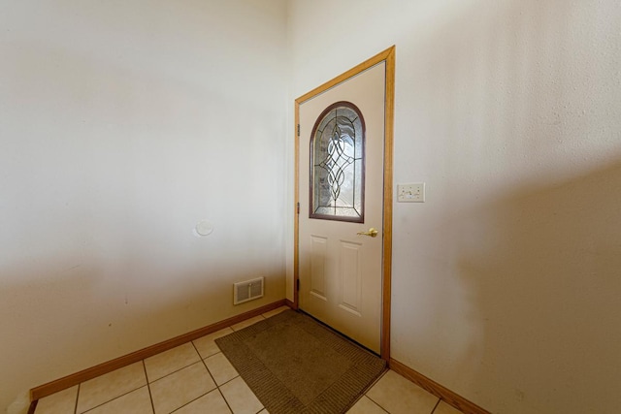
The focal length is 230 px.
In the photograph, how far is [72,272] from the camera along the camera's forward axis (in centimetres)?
136

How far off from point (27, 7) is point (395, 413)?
2.87 meters

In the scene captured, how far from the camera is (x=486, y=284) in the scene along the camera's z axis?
3.72ft

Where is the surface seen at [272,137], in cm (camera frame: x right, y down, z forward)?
(-36, -66, 218)

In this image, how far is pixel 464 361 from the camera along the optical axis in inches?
47.9

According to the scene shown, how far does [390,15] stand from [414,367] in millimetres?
2182

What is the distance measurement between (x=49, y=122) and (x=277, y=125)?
58.6 inches

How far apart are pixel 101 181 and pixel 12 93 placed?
0.55m

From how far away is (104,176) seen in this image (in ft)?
4.69

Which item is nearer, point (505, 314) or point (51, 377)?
point (505, 314)

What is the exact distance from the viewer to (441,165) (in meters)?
1.27

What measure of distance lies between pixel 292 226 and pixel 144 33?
180 centimetres

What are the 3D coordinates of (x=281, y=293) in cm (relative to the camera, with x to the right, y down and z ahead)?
(-29, 87, 235)

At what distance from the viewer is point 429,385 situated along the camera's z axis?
134cm

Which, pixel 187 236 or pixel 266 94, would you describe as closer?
pixel 187 236

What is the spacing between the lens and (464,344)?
1.21 meters

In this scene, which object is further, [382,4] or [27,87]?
[382,4]

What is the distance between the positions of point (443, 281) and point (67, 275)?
7.04ft

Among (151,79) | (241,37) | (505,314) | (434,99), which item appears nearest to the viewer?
(505,314)

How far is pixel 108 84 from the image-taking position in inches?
56.2

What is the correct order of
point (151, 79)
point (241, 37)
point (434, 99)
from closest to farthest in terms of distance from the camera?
point (434, 99)
point (151, 79)
point (241, 37)

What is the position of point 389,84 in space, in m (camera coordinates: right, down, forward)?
(0.50, -0.77, 1.46)

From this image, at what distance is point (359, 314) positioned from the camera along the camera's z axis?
1.71m
